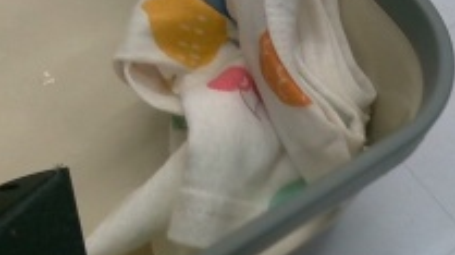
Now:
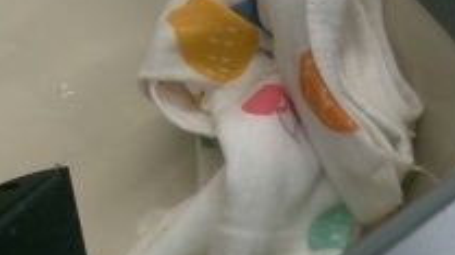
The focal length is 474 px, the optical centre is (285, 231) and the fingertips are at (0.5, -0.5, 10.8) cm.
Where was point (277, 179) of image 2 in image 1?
[237, 148]
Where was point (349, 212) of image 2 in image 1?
[305, 184]
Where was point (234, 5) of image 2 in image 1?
out of view
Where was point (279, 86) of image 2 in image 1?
[243, 67]
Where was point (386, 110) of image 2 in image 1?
[341, 92]
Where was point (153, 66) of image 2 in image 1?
[128, 49]
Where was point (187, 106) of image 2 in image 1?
[159, 89]
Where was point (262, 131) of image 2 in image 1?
[224, 105]
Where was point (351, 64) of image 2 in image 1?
[310, 51]
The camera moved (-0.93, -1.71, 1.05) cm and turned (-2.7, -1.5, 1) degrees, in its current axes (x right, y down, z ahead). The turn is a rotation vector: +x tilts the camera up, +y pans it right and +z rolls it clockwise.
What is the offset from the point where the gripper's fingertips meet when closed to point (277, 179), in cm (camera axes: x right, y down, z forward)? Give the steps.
In image 1: (237, 148)
Lens distortion: small
Corrected for the turn = (237, 148) rotated by (2.7, 1.5, -1) degrees = (247, 126)
Parallax in y = 126 - 179 = -53 px
Pixels from centre = 126 - 231 = -105 px
Depth = (focal length · move down - pixels from centre · move ahead) / parallax = (474 · (-1.71) - (-105) · 1.05) / (-53) = (-810.54 - (-110.25)) / (-53) = -700.29 / (-53) = 13.2 cm
Right of the camera = (x - centre x) · depth / focal length = (277 - 285) · 13.2 / 474 = -0.2 cm
Down from the camera = (y - centre y) · depth / focal length = (179 - 231) · 13.2 / 474 = -1.4 cm
Offset = (right, down, depth) - fingertips = (-0.2, -1.4, 13.2) - (0.5, -0.5, 10.8) = (-0.7, -0.9, 2.4) cm
Between the fingers? no
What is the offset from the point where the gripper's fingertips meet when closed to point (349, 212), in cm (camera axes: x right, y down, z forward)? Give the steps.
In image 1: (305, 184)
Lens distortion: small
Corrected for the turn = (305, 184) rotated by (2.7, 1.5, -1) degrees = (317, 161)
Parallax in y = 161 - 212 = -51 px
Pixels from centre = 161 - 231 = -70 px
Depth = (focal length · move down - pixels from centre · move ahead) / parallax = (474 · (-1.71) - (-70) · 1.05) / (-51) = (-810.54 - (-73.5)) / (-51) = -737.04 / (-51) = 14.5 cm
Right of the camera = (x - centre x) · depth / focal length = (349 - 285) · 14.5 / 474 = 2.0 cm
Down from the camera = (y - centre y) · depth / focal length = (212 - 231) · 14.5 / 474 = -0.6 cm
Offset = (right, down, depth) - fingertips = (2.0, -0.6, 14.5) - (0.5, -0.5, 10.8) = (1.5, -0.1, 3.7) cm
Between the fingers? no
